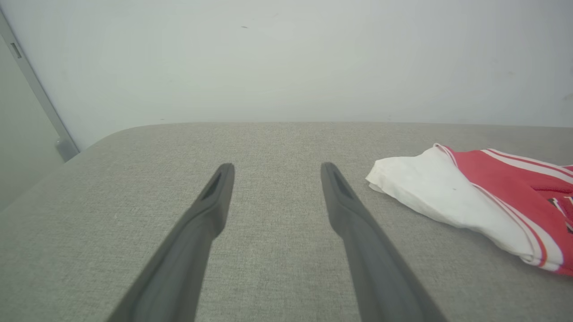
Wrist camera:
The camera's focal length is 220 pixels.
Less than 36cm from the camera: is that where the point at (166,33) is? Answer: no
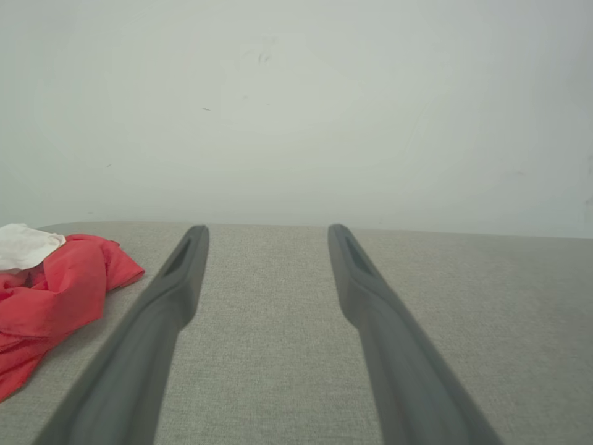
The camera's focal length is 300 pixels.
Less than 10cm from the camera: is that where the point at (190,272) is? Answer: yes
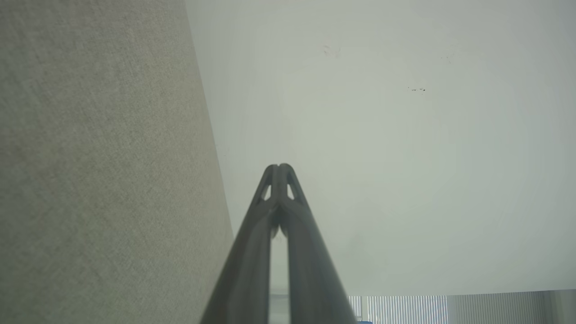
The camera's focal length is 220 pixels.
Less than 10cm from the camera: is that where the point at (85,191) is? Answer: no
